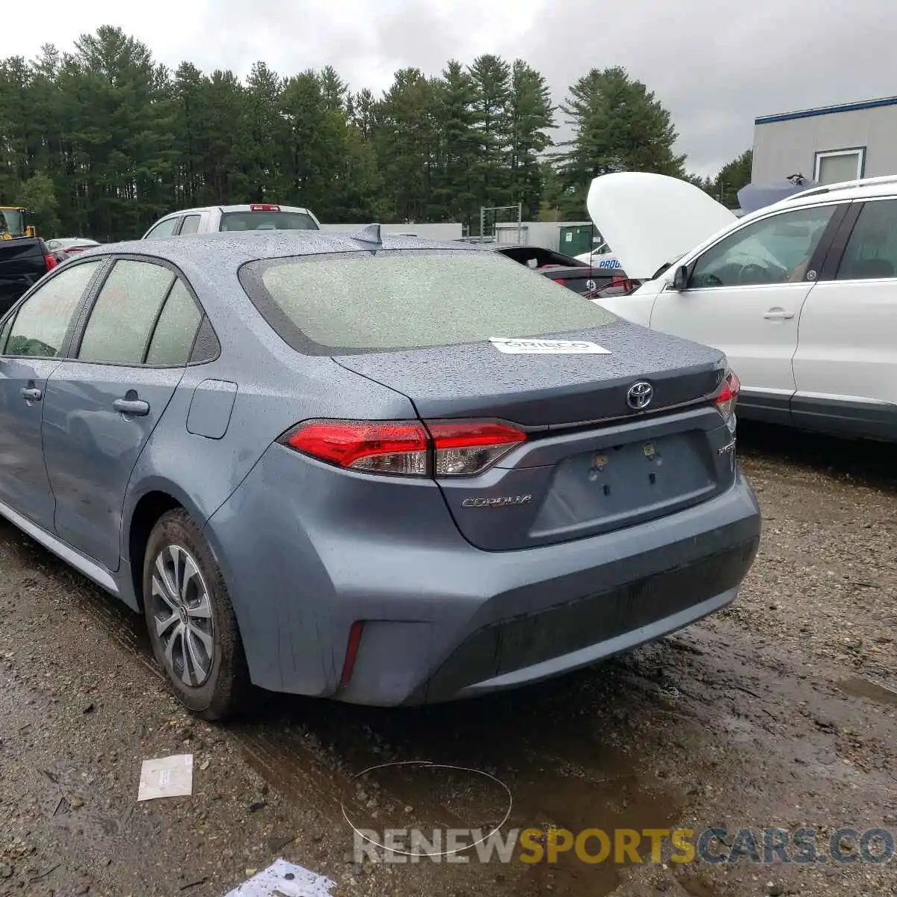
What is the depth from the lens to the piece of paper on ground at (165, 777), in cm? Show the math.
Opposite edges: (139, 777), (192, 777)
Actual size parallel to the image plane ~ 16.6 cm
Size in pixels = 192 - 139 = 53 px
Focal length ~ 920 px
Distance = focal length * actual size / size in pixels = 920 * 16.6 / 53 = 288.2 cm
